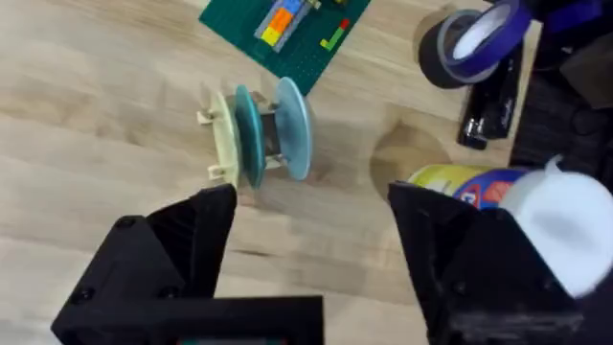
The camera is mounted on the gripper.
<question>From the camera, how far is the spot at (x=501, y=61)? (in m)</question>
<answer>0.468 metres</answer>
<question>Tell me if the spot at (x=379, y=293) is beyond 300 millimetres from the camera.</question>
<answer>yes</answer>
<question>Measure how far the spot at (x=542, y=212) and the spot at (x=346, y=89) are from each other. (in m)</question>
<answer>0.270 metres</answer>
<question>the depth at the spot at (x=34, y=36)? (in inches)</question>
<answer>15.5 inches</answer>
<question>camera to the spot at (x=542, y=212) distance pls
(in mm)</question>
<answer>293 millimetres</answer>
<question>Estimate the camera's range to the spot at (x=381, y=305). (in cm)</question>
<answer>49.5 centimetres</answer>
